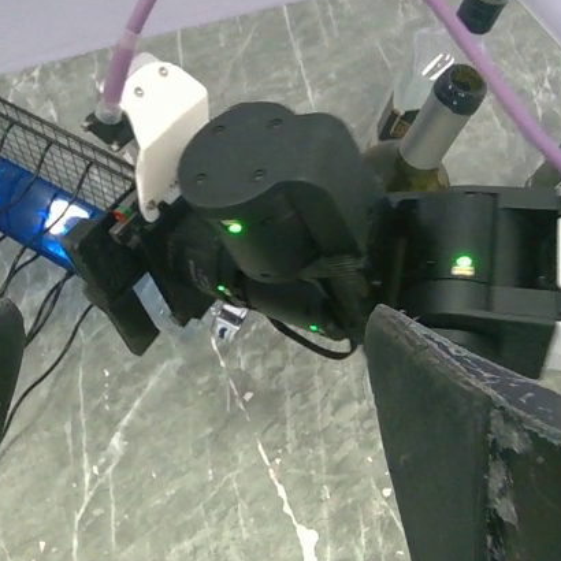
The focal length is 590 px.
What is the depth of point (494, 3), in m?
0.42
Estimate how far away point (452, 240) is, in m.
0.25
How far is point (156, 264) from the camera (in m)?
0.33
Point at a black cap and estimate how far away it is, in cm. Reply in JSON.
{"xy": [459, 88], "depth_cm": 33.4}
